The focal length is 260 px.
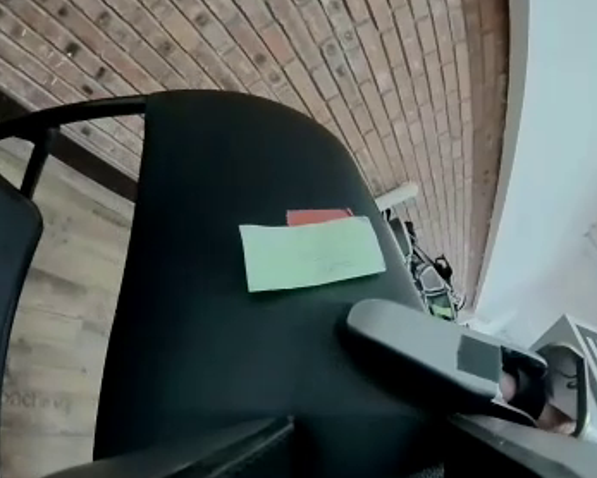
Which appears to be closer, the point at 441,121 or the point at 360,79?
the point at 360,79

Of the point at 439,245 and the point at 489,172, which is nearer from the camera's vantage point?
the point at 489,172

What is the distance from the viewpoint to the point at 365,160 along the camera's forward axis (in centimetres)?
103.3

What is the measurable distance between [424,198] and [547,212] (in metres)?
1.039

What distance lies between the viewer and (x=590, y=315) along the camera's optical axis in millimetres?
1852

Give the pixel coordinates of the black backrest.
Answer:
(215, 236)

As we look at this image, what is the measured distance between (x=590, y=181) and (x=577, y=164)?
1.291ft

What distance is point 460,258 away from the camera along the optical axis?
1911 millimetres

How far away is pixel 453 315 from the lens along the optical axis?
1.106 m

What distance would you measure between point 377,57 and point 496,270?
7.098 ft

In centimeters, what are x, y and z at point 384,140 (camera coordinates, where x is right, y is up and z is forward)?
(31.5, 39.3, 96.6)

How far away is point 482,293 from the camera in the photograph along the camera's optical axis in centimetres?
240.3

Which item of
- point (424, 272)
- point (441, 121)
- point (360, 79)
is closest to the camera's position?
point (360, 79)

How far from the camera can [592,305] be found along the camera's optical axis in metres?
1.809

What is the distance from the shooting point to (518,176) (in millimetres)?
1001

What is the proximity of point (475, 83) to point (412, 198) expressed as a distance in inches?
24.08

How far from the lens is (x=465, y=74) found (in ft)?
2.494

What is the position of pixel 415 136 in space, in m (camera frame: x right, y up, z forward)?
(0.443, 0.426, 0.963)
